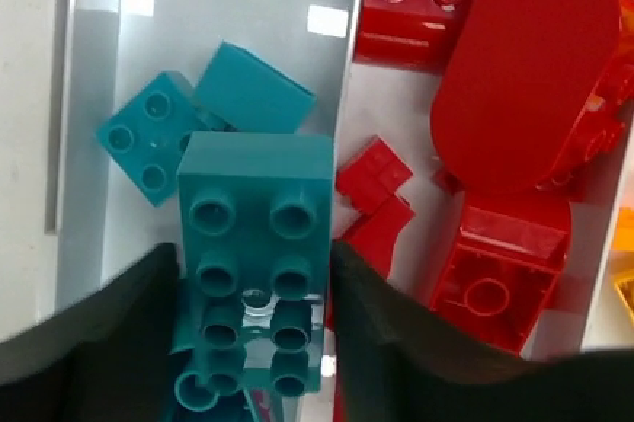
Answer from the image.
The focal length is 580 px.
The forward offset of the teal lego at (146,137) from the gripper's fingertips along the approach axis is 45 mm.
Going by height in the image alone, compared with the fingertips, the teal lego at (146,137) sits higher.
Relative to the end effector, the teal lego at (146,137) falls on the left.
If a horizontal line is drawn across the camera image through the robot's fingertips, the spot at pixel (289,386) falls below it.
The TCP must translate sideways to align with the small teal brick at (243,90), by 3 mm left.
